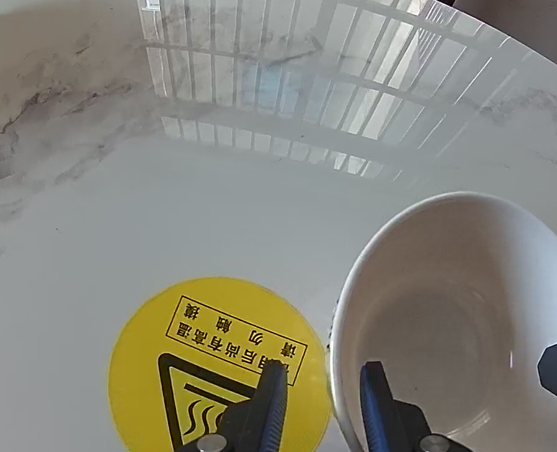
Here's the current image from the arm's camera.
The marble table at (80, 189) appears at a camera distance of 174 mm.
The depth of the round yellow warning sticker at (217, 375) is 149 mm.
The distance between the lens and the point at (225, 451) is 70 mm.
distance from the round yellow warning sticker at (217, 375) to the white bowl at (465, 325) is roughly 112 mm
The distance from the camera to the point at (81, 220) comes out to 168 mm.
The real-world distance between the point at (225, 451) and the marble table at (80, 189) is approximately 152 mm.
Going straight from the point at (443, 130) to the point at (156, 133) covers 163 mm.
